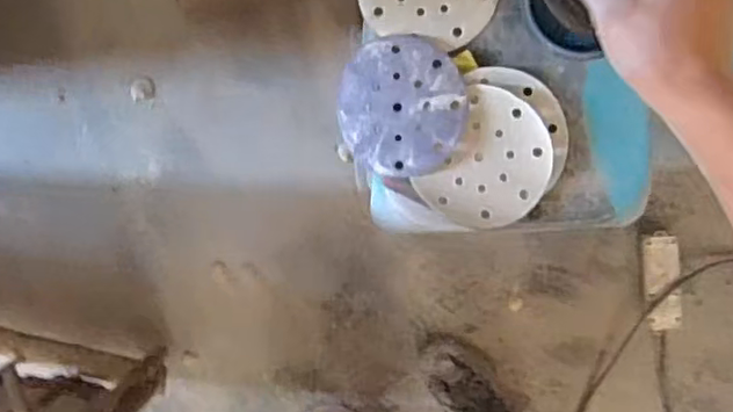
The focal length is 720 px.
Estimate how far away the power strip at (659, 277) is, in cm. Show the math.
Edges: (659, 232), (665, 331)
Actual size ≈ 16.3 cm
Size in the image = √((665 - 659)² + (331 - 232)²) = 99 px
Depth = focal length · actual size / size in the image = 720 · 16.3 / 99 = 118.5 cm
